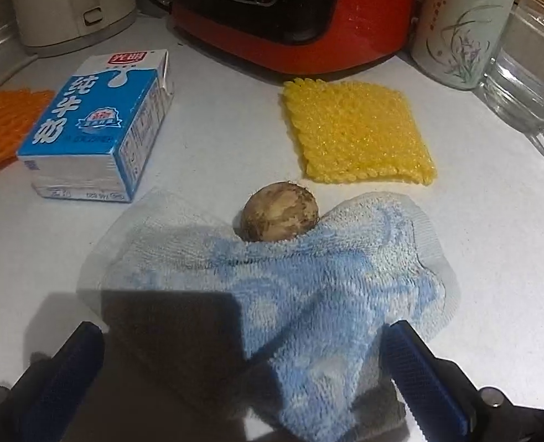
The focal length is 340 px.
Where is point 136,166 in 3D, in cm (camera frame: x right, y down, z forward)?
(-7.5, -3.1, 17.9)

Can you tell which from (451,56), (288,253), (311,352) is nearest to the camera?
(311,352)

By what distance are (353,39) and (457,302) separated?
0.201 m

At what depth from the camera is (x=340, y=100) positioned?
0.742 feet

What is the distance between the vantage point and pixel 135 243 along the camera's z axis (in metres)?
0.158

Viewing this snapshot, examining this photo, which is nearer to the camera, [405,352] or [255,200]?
[405,352]

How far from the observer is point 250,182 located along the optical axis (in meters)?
0.193

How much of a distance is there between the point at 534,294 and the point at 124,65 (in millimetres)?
298

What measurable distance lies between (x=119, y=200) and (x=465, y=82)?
0.318m

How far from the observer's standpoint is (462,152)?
229 mm

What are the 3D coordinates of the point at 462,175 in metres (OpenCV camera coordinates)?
(0.136, -0.032, 0.215)

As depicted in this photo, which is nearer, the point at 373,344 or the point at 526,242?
the point at 373,344

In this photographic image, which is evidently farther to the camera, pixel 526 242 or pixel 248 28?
pixel 248 28

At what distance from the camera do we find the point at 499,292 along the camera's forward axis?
16.4cm

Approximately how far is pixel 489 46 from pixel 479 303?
240 millimetres

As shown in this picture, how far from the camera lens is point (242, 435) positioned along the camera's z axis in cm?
11.7

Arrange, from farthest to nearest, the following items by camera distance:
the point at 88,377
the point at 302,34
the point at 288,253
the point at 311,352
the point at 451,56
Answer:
the point at 451,56 → the point at 302,34 → the point at 288,253 → the point at 311,352 → the point at 88,377

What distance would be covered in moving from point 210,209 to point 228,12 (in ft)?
0.544

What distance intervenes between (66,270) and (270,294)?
4.20 inches

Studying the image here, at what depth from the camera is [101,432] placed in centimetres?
10.9

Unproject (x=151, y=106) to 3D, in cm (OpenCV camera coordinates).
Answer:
(-7.2, -7.0, 18.9)

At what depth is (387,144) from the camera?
20.3 centimetres

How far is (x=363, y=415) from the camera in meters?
0.098
